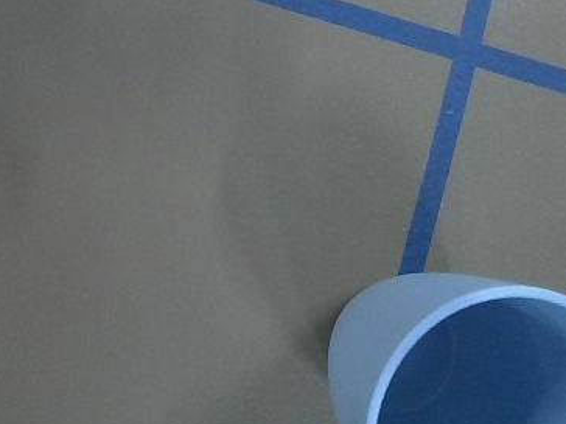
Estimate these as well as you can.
- Give me the range from the camera to the surface at x=520, y=171.
a. 19 cm b. 30 cm c. 13 cm d. 45 cm
- b.
- Distance of the surface at x=485, y=216 from the lens?
a. 29 cm b. 14 cm
- a.
- Along the viewing direction, how far away is the surface at x=109, y=365?
a. 3 cm b. 14 cm c. 28 cm d. 7 cm
- c.
- What's the distance from my viewpoint to the surface at x=55, y=146?
a. 17 cm b. 45 cm c. 27 cm
- c.
